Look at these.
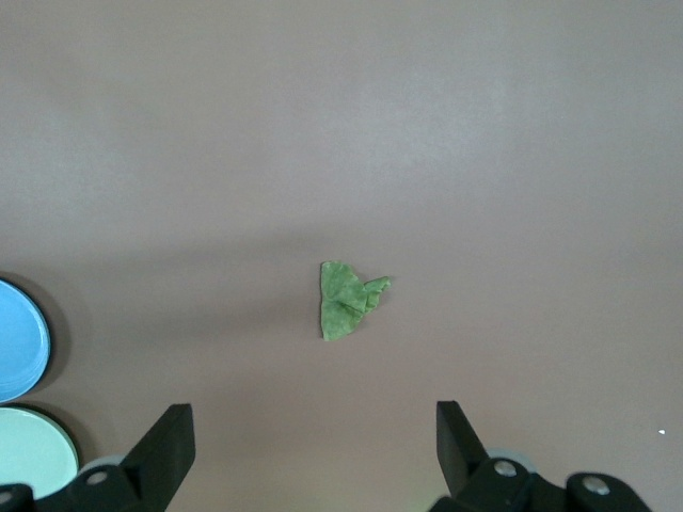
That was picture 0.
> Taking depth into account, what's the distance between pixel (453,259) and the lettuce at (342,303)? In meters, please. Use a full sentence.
The distance from pixel (453,259) to the lettuce at (342,303) is 0.173 meters.
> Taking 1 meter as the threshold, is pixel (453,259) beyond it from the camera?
Nope
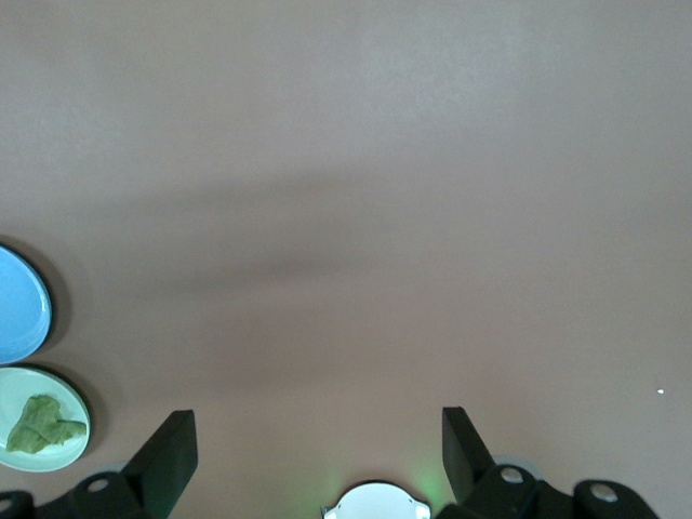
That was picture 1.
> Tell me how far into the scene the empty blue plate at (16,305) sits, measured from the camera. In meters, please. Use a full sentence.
From where the picture was taken, the empty blue plate at (16,305) is about 0.611 meters away.
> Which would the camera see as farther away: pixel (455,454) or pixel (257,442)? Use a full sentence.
Of the pair pixel (455,454) and pixel (257,442), the one farther out is pixel (257,442).
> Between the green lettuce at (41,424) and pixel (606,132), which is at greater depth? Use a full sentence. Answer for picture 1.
Of the green lettuce at (41,424) and pixel (606,132), the one farther from the camera is the green lettuce at (41,424).
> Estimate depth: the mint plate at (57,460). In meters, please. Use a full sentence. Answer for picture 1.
The mint plate at (57,460) has a depth from the camera of 0.683 meters.
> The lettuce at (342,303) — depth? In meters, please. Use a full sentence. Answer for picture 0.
The lettuce at (342,303) has a depth from the camera of 0.602 meters.
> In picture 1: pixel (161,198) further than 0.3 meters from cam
Yep
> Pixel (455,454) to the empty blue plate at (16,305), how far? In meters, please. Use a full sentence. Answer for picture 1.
From pixel (455,454) to the empty blue plate at (16,305) it is 0.709 meters.
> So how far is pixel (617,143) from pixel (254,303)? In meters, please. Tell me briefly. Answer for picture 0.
Straight-line distance, pixel (617,143) to pixel (254,303): 0.563 meters.
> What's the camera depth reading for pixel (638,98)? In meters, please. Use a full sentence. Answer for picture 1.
Looking through the camera, pixel (638,98) is about 0.533 meters away.
